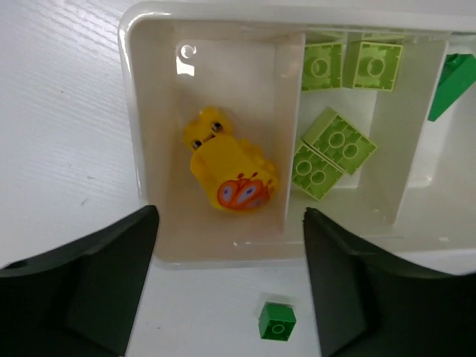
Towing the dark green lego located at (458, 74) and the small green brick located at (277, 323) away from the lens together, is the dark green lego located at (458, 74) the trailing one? Yes
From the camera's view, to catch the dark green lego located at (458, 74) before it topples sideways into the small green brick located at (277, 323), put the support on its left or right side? Left
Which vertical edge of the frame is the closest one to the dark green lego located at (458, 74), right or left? Right
